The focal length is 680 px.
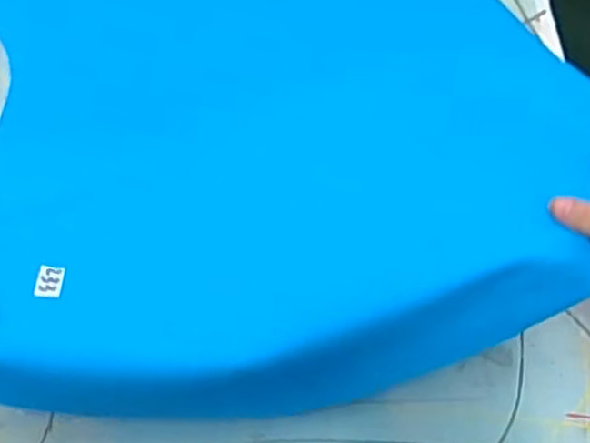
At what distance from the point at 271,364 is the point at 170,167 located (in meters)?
0.206

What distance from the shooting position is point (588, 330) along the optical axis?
546 millimetres

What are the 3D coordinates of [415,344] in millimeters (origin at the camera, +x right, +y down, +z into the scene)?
(84, 88, 487)

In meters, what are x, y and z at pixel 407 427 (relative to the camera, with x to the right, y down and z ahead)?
(0.081, 0.152, 0.500)

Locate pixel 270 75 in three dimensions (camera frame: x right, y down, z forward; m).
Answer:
(-0.026, -0.138, 0.667)

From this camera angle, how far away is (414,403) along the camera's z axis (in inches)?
20.04

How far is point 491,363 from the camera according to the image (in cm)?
52.6

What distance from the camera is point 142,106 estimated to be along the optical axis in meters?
0.647

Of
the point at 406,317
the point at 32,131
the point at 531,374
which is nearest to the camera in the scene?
the point at 406,317

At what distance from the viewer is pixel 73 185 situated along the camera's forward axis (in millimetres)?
558

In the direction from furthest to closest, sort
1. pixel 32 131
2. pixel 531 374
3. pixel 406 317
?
pixel 32 131 → pixel 531 374 → pixel 406 317

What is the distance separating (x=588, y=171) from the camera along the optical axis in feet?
1.655

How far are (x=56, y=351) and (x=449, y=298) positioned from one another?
269mm

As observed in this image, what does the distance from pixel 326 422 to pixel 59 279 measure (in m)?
0.219

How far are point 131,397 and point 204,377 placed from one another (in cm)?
5.5

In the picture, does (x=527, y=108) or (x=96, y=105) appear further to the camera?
(x=96, y=105)

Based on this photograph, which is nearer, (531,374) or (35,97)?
(531,374)

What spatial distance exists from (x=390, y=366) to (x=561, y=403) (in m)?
0.134

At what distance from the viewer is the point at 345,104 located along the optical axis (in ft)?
2.096

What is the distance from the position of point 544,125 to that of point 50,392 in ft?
1.367

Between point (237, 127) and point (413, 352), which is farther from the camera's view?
point (237, 127)

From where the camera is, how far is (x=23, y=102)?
2.034 ft

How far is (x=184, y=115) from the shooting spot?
0.649 m
